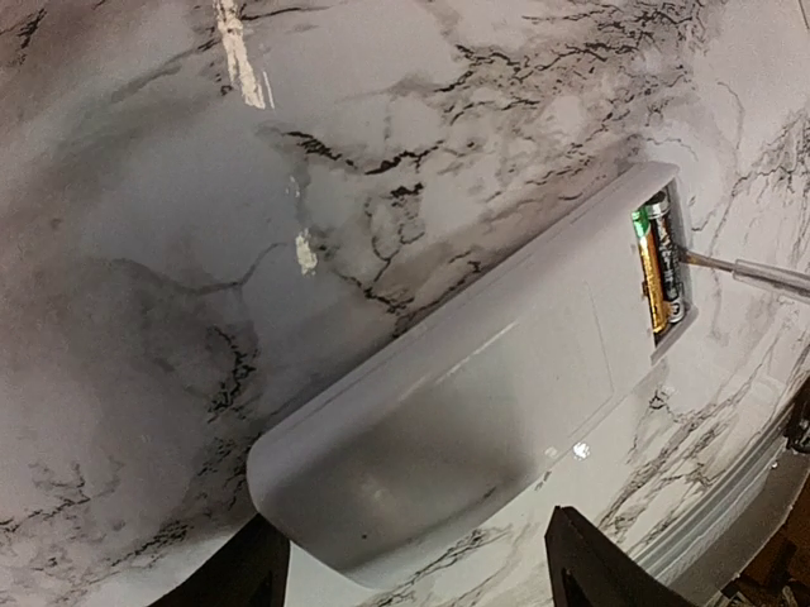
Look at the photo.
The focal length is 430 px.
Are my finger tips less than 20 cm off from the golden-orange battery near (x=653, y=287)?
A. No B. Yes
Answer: B. Yes
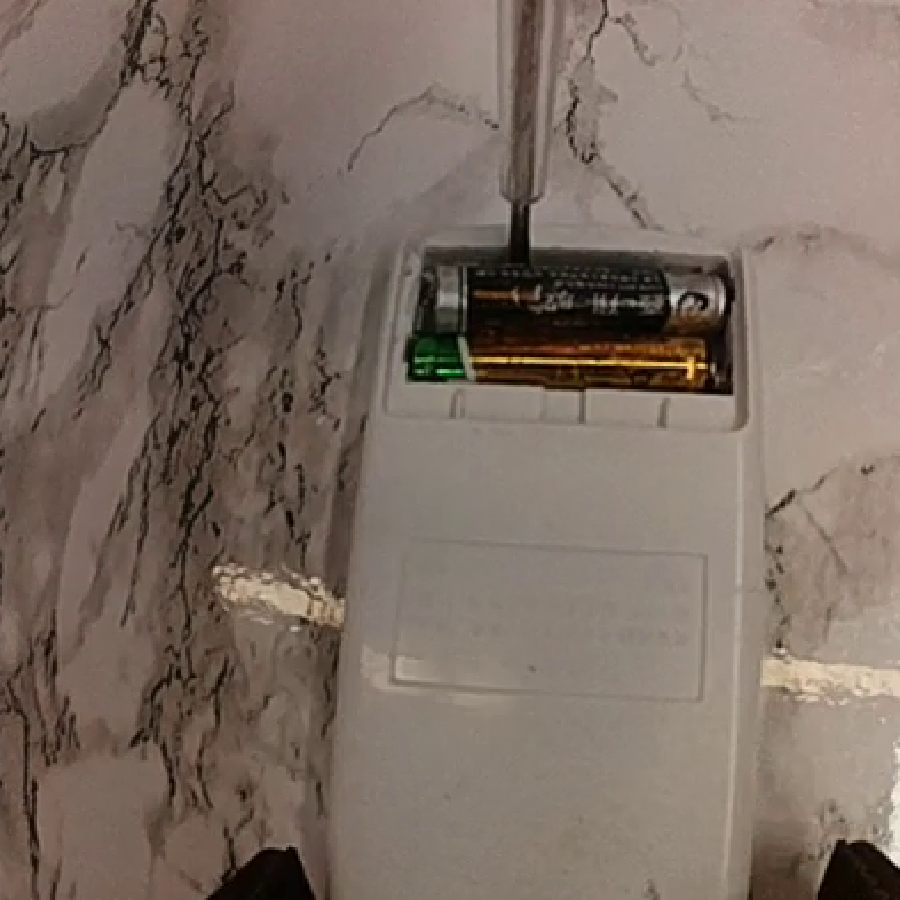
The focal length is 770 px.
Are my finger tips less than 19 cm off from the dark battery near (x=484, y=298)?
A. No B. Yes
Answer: B. Yes
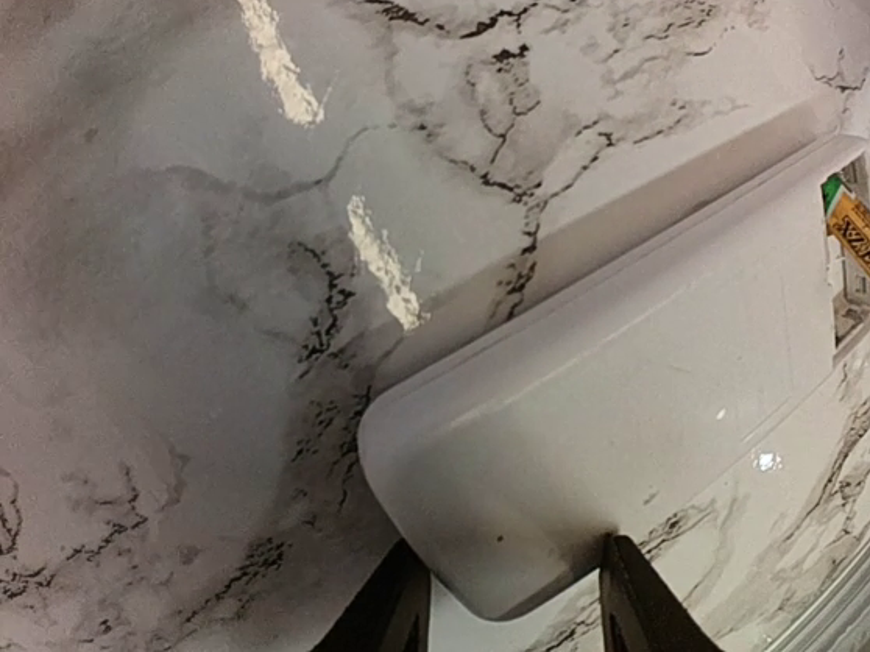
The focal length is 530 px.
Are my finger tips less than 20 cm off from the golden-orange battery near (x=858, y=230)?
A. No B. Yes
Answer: B. Yes
